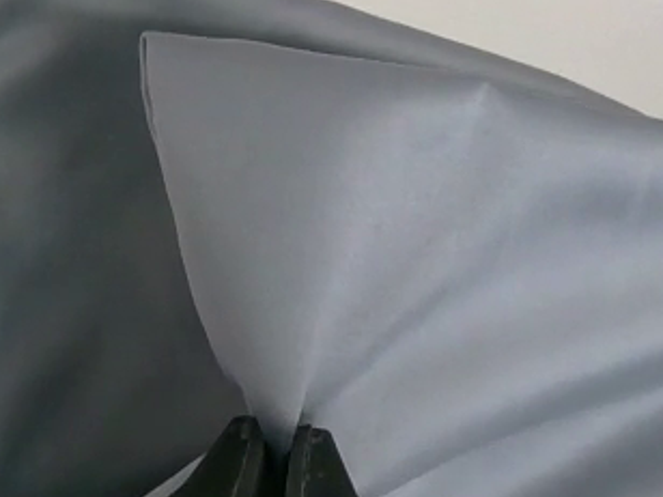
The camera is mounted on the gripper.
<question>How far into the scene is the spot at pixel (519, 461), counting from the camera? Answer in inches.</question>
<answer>Depth: 11.3 in.</answer>
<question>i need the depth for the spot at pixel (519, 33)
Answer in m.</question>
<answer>I'd estimate 0.304 m.</answer>
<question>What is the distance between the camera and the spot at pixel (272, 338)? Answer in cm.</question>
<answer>About 16.2 cm.</answer>
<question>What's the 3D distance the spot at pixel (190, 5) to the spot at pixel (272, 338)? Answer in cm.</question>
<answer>I get 10.0 cm.</answer>
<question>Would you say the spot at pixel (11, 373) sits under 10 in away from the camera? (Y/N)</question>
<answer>Y</answer>
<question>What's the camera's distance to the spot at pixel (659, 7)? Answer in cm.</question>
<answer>Looks like 35.5 cm.</answer>
